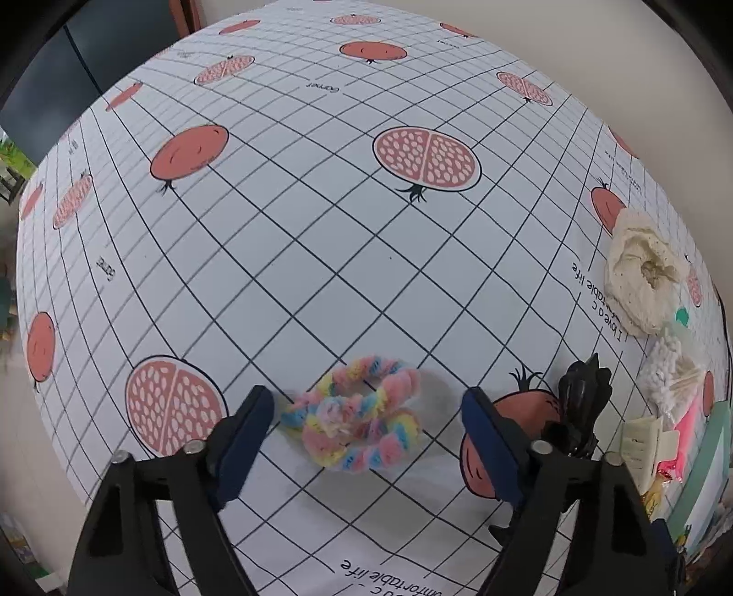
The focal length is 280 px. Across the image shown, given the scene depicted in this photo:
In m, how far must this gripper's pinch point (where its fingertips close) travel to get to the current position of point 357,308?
0.04

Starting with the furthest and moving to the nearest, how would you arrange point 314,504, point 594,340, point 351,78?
point 351,78
point 594,340
point 314,504

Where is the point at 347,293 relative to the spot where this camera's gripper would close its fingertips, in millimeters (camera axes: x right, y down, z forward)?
(-8, -45, 2)

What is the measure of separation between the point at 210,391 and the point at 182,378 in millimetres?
18

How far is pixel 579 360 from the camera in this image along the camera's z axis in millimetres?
130

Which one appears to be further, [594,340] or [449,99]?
[449,99]

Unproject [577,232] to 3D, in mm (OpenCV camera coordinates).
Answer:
(149, -58, 151)

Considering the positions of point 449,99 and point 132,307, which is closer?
point 132,307

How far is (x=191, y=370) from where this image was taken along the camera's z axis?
0.392 feet

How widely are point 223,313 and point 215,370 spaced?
2.8 centimetres

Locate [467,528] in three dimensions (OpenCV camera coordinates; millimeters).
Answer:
(53, 109, 106)

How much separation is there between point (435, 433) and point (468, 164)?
16.2 cm

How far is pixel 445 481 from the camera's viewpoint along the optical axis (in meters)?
0.11

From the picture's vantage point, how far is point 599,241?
15.2 cm

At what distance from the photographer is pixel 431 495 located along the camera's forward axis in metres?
0.11

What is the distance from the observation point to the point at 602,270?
146 mm

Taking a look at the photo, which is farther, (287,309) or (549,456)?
(287,309)

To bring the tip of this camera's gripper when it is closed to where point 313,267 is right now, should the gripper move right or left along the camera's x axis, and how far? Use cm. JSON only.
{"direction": "left", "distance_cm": 2.5}

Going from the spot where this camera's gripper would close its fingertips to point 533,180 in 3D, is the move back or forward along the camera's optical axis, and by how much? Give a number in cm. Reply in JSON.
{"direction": "forward", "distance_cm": 2.9}

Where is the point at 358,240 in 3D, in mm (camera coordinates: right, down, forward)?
(-4, -38, 140)

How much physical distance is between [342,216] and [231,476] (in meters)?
0.13

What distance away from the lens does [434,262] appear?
0.455ft

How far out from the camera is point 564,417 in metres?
0.11

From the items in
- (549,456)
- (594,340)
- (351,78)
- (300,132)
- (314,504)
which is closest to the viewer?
(549,456)

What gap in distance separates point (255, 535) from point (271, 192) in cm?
18.6

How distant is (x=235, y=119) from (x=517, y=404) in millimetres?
267

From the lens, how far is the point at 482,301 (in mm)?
135
